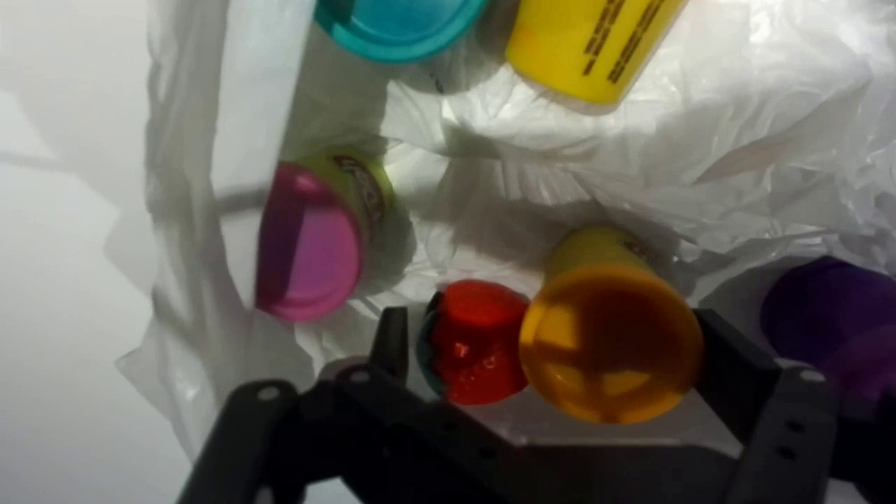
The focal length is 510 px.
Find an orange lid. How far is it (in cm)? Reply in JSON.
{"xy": [611, 337], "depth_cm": 14.5}
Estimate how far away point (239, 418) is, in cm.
9.9
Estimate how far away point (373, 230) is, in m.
0.170
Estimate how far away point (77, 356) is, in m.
0.291
